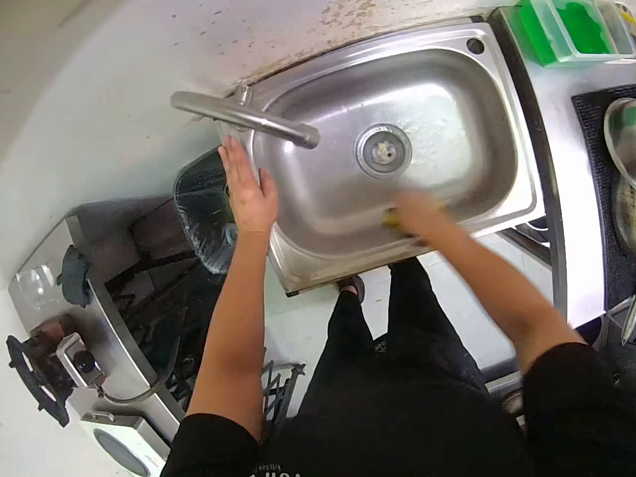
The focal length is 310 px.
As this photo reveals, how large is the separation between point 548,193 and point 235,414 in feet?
1.92

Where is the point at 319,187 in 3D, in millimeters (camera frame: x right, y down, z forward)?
(2, -100, 597)

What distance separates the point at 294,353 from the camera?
1.53 metres

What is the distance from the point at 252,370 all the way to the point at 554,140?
0.56 metres

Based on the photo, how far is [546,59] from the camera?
12.48 inches

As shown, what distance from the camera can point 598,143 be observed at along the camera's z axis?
0.33m

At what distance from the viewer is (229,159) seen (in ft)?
1.51

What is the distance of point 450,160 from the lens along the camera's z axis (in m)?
0.56

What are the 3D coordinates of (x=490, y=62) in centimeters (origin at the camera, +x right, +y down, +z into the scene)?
(26.8, -29.6, 37.8)

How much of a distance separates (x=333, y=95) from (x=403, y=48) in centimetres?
16.6

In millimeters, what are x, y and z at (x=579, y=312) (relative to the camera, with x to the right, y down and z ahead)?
(507, 136, 417)

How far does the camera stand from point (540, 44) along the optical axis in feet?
1.03

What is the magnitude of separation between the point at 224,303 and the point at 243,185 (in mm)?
181

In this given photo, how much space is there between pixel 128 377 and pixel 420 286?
35.20 inches

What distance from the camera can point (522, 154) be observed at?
406mm

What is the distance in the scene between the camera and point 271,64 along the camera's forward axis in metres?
0.40

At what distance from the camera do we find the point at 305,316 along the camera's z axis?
1459mm
